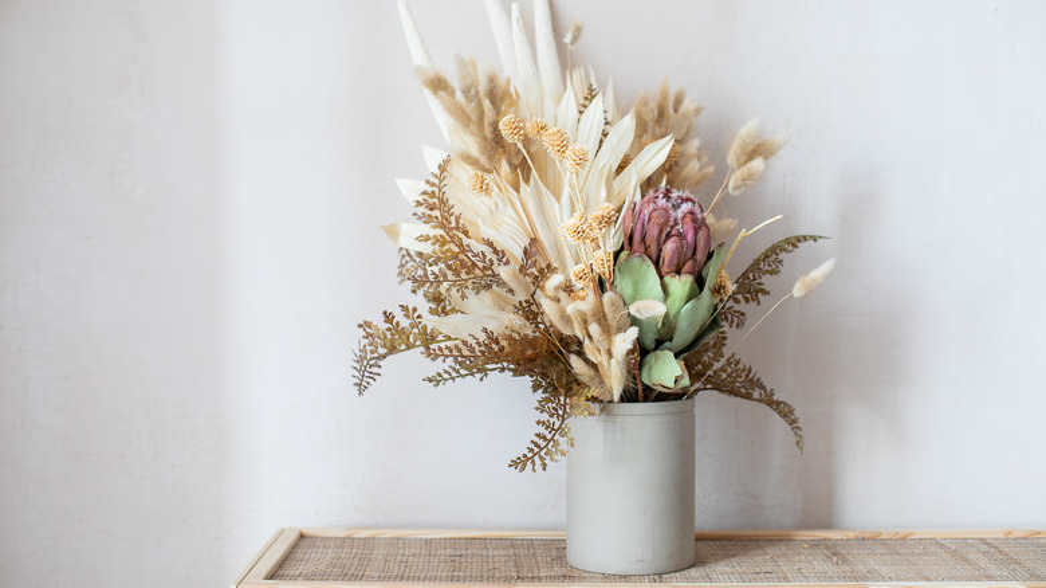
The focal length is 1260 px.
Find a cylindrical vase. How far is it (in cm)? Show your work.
Position in the image: (632, 489)
Opposite edges: (621, 573), (643, 403)
Apparent size = √((643 − 621)² + (573 − 403)²) = 171 px
Real size ≈ 16.8 cm
Depth = focal length × real size / apparent size = 1260 × 16.8 / 171 = 123.8 cm
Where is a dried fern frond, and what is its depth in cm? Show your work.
Position in the image: (452, 247)
Opposite edges: (425, 183), (472, 293)
Apparent size = √((472 − 425)² + (293 − 183)²) = 120 px
Real size ≈ 11.5 cm
Depth = focal length × real size / apparent size = 1260 × 11.5 / 120 = 120.8 cm
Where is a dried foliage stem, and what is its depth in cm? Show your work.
Position in the image: (742, 340)
Opposite edges: (693, 388), (789, 293)
Apparent size = √((789 − 693)² + (388 − 293)²) = 135 px
Real size ≈ 15.2 cm
Depth = focal length × real size / apparent size = 1260 × 15.2 / 135 = 141.9 cm
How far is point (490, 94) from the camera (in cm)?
120.9
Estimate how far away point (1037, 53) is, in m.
1.44
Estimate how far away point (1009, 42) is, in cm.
144.4
